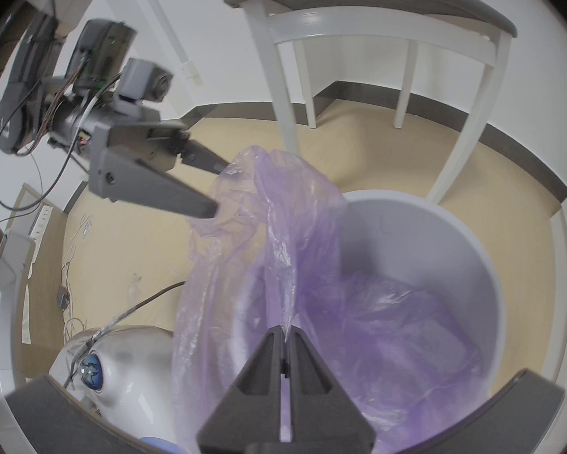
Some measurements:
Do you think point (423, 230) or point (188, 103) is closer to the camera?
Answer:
Point (423, 230)
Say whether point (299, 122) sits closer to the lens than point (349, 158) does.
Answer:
No
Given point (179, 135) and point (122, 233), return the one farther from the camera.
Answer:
Point (122, 233)
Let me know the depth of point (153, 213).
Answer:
~63.1 centimetres
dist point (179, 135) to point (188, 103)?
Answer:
~112.5 centimetres
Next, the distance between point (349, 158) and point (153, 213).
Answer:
~77.5 centimetres
